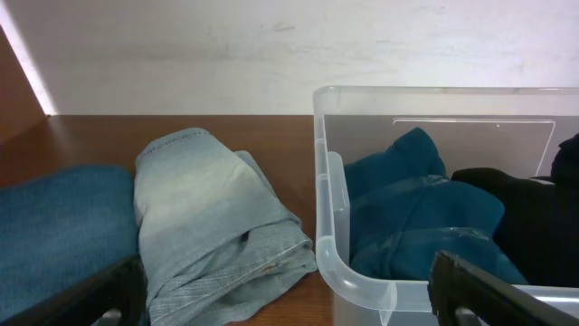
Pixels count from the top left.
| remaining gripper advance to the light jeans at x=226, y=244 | 13.1 cm |
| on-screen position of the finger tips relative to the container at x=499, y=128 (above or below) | below |
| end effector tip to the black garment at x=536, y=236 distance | 25.2 cm |
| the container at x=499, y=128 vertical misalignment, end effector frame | 4.5 cm down |
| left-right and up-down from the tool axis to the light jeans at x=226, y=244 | 5.6 cm left, 10.7 cm down |
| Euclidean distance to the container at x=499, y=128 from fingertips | 37.3 cm |
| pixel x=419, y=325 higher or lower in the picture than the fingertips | lower |
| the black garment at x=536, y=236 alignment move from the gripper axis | 20.3 cm right, 8.8 cm down |
